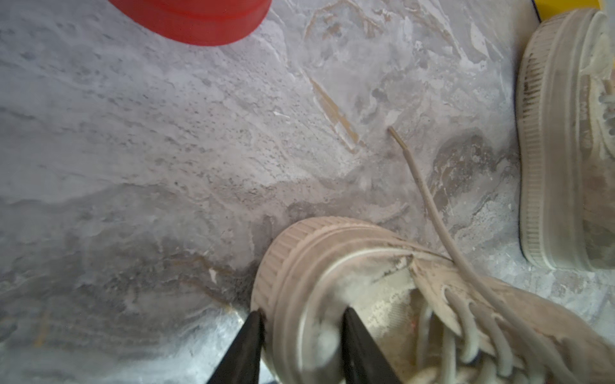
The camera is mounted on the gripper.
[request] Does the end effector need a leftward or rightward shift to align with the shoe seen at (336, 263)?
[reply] right
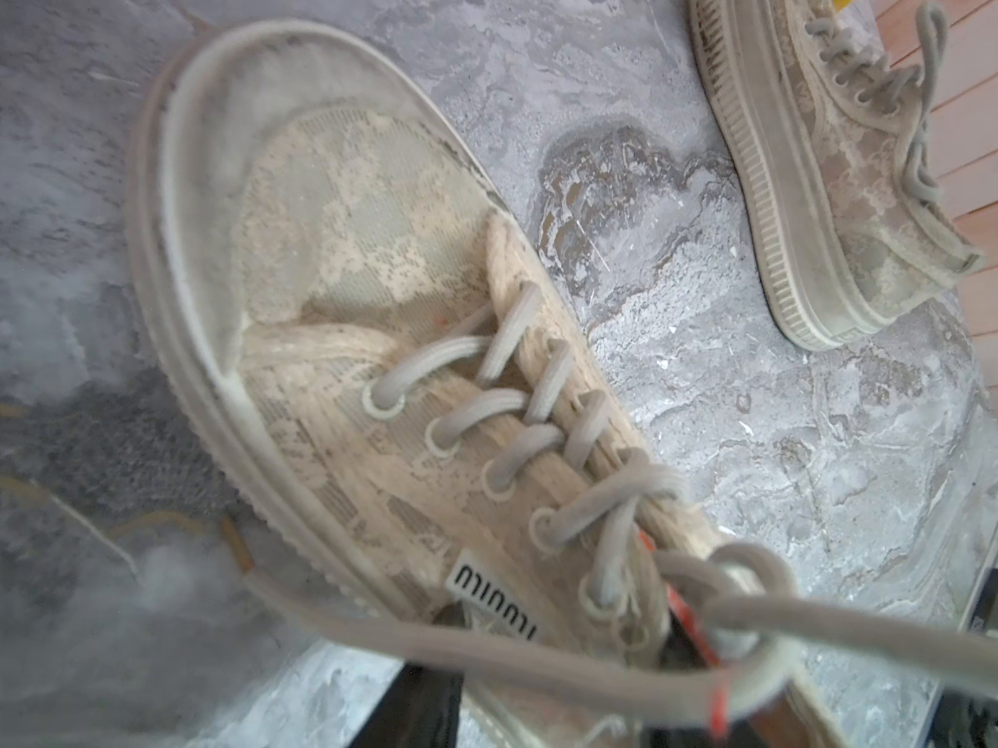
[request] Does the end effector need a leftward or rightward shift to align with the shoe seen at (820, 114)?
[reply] right
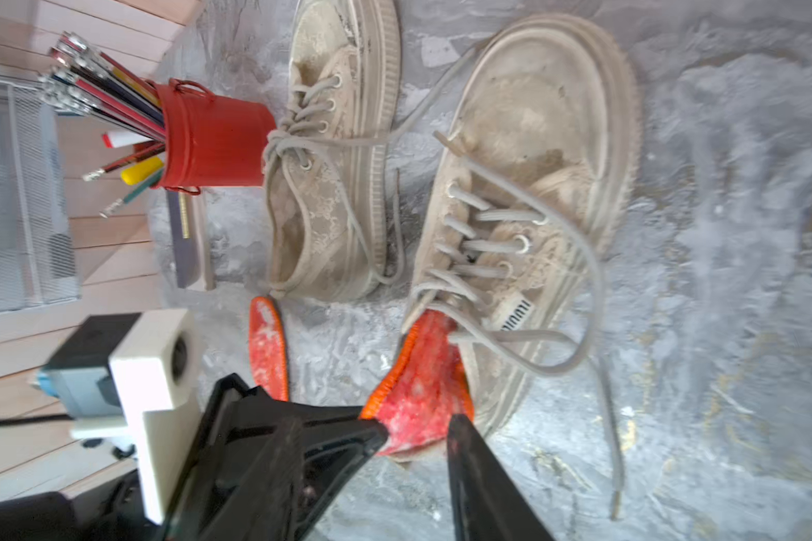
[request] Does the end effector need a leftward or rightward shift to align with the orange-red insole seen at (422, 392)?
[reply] right
